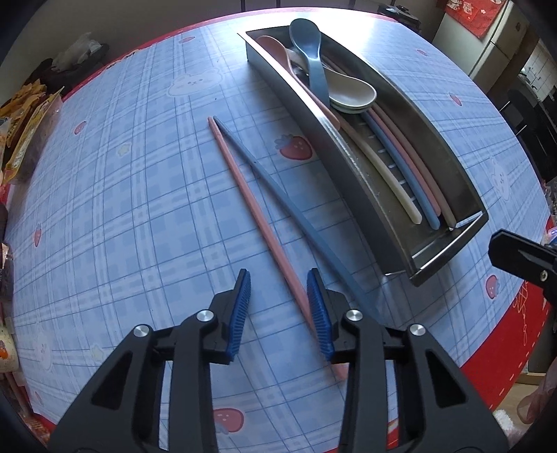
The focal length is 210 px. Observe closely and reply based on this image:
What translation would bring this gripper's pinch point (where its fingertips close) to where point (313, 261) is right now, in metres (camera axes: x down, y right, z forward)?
(-0.011, 0.022, 0.003)

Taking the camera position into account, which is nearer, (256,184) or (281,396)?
(281,396)

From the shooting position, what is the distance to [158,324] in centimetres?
11.8

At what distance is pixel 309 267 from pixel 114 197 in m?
0.172

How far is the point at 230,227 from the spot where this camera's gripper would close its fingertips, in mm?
46

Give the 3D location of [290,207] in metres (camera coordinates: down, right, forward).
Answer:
(-0.011, 0.008, 0.144)

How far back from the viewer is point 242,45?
0.219m

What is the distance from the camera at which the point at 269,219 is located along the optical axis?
0.142m

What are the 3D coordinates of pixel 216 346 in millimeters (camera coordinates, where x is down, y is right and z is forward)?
(43, -22, 65)

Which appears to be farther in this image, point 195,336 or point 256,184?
point 256,184

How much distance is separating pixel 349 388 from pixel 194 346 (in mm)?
53

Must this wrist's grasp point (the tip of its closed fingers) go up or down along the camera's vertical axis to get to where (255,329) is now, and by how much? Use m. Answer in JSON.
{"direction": "down", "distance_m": 0.030}

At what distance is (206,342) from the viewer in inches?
2.60

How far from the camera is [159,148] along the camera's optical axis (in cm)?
16.1

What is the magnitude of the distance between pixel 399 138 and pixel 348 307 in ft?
0.493

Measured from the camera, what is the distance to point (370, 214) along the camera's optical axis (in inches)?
4.41

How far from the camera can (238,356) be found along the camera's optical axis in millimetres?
114

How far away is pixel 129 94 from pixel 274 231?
266mm

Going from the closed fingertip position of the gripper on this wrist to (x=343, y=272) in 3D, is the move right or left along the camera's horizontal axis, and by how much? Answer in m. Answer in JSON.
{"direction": "right", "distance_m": 0.042}

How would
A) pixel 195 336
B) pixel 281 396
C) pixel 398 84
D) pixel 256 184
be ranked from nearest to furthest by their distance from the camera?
pixel 195 336 → pixel 281 396 → pixel 256 184 → pixel 398 84

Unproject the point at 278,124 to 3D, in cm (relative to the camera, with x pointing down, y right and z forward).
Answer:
(-8.4, 0.0, 16.8)

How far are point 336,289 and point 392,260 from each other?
4.0 centimetres

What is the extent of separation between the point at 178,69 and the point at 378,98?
244mm

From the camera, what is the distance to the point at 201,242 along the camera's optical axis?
0.448 feet

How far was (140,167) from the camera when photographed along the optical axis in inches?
6.13

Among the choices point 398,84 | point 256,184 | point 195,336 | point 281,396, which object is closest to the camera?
point 195,336

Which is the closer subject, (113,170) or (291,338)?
(291,338)
